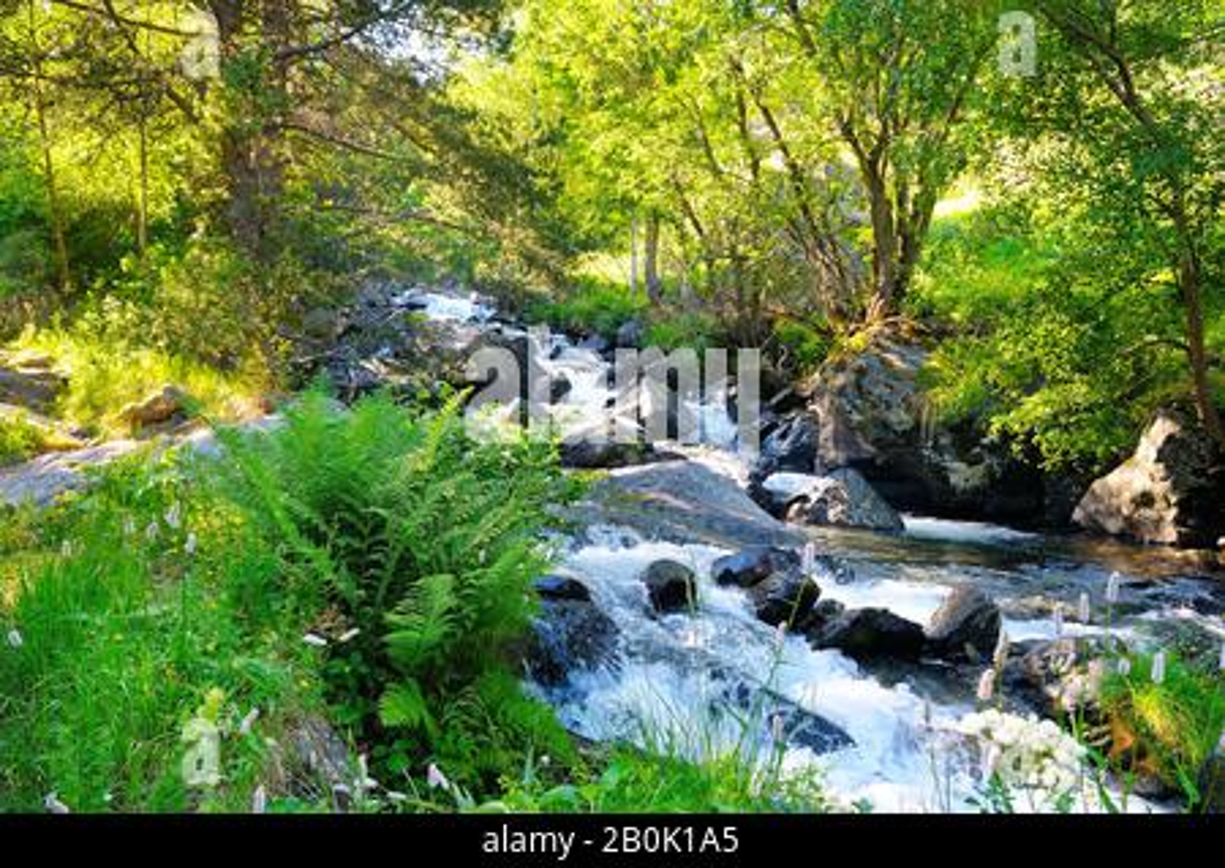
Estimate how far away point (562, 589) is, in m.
7.117
